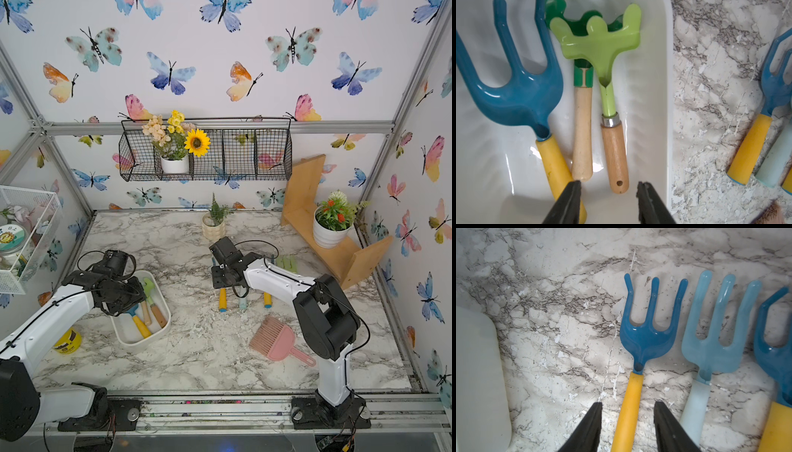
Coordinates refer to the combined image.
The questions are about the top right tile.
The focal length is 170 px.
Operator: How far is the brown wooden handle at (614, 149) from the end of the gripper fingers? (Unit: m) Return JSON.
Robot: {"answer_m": 0.083}
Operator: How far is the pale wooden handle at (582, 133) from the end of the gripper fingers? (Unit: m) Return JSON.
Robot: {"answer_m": 0.081}
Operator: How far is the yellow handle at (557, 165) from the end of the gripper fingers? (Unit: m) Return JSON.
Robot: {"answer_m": 0.083}
